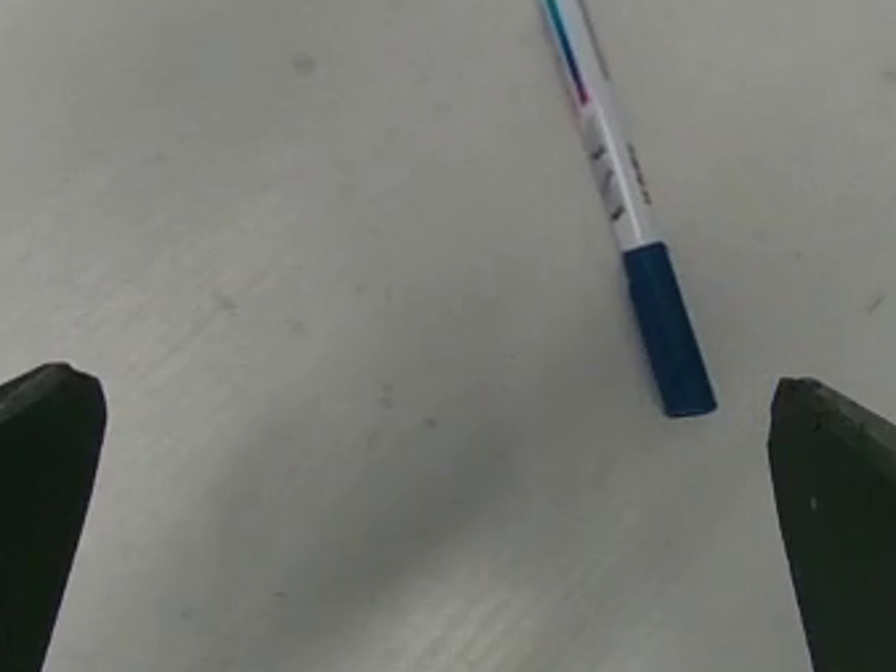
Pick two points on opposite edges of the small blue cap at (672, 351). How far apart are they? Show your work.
True size ~ 4.1 cm
Endpoints: (639, 248), (693, 414)
Size in pixels = sqrt((693 - 639)**2 + (414 - 248)**2) = 175 px
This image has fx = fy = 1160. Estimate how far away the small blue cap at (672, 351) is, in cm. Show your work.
Distance = focal length * true size / size in pixels = 1160 * 4.1 / 175 = 27.2 cm
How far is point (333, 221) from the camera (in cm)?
26.8
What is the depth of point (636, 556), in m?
0.27
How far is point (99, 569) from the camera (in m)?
0.25
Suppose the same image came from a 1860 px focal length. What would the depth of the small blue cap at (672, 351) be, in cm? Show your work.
Distance = focal length * true size / size in pixels = 1860 * 4.1 / 175 = 43.6 cm
